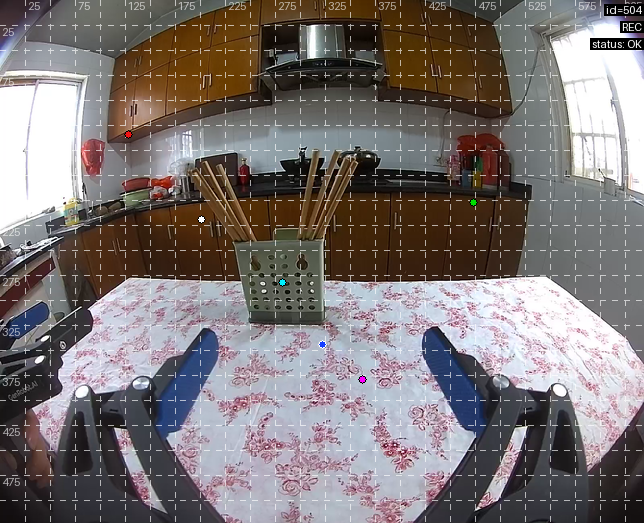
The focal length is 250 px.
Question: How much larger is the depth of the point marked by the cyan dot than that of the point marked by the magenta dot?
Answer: 90 millimeters

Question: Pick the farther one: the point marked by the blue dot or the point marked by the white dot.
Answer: the point marked by the white dot

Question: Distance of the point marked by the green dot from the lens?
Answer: 1392 millimeters

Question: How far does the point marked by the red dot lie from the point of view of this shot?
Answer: 1517 millimeters

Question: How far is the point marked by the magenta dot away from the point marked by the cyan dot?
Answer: 180 millimeters

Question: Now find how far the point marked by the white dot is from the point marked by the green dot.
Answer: 1825 millimeters

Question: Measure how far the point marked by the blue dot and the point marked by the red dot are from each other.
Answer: 2484 millimeters

